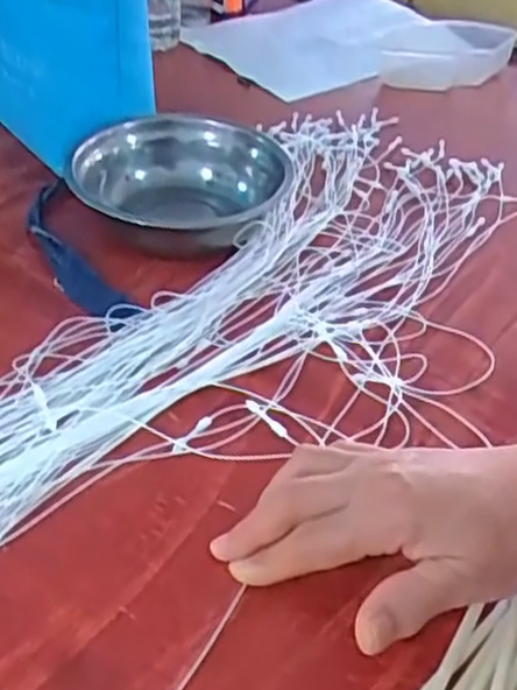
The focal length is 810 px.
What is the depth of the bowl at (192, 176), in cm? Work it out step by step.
Opposite edges: (73, 151), (279, 199)
Real span ≈ 16.0 cm
Span in the image = √((279 − 73)² + (199 − 151)²) = 212 px
Depth = focal length × real span / span in the image = 810 × 16.0 / 212 = 61.1 cm
